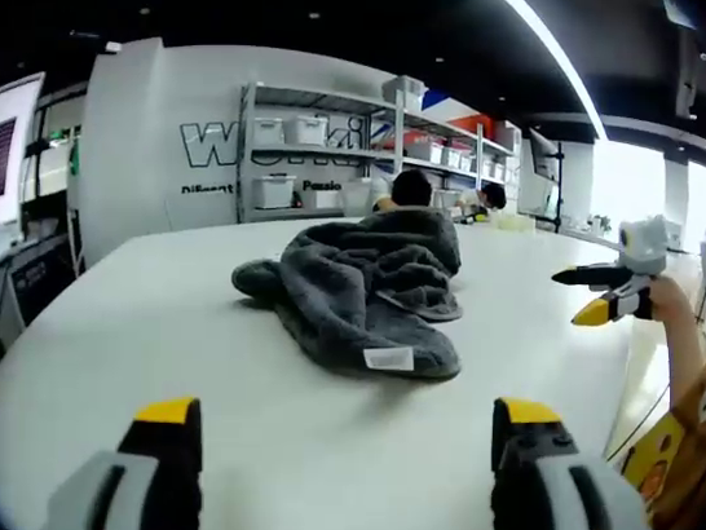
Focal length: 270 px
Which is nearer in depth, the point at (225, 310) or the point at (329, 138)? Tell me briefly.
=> the point at (225, 310)
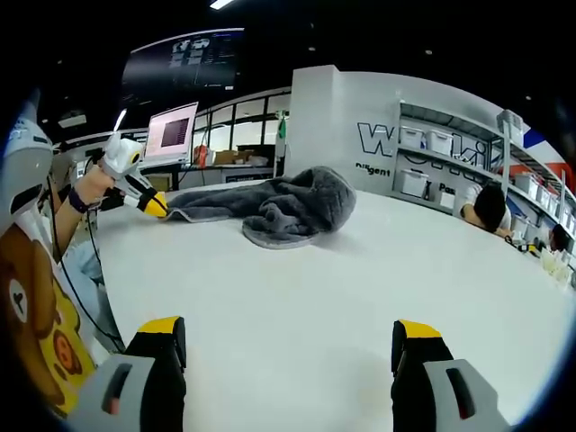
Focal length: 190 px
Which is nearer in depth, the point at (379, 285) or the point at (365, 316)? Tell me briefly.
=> the point at (365, 316)
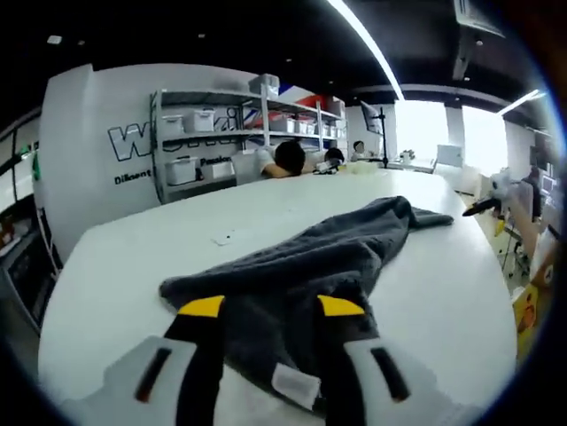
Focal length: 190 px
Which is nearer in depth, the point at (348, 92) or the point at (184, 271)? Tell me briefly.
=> the point at (184, 271)
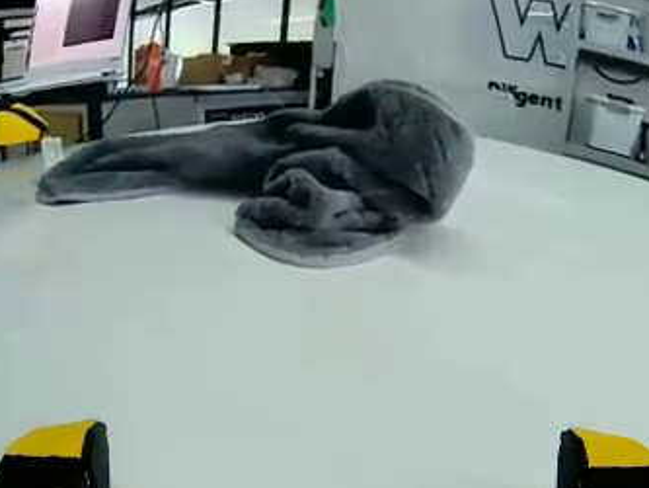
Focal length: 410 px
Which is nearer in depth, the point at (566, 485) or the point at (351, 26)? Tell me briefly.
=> the point at (566, 485)
